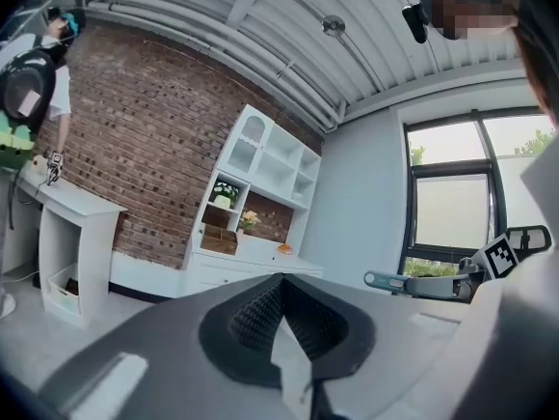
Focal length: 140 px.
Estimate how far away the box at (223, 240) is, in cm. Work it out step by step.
Actual size ≈ 18.9 cm
Endpoints: (202, 235), (237, 244)
Size in the image = √((237 − 202)² + (244 − 235)²) = 36 px
Distance from the camera = focal length × actual size / size in the image = 140 × 18.9 / 36 = 73.5 cm
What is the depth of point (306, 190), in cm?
164.1
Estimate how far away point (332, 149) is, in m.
2.056
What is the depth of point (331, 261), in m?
1.524
